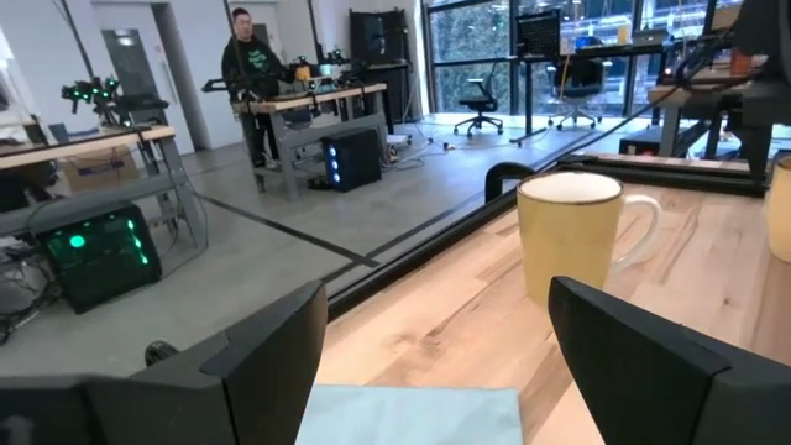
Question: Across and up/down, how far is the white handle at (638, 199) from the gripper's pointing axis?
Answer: 21.3 centimeters to the right and 4.9 centimeters down.

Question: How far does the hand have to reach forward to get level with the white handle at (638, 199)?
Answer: About 26.4 centimeters.

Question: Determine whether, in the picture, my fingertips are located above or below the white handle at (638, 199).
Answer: Below.

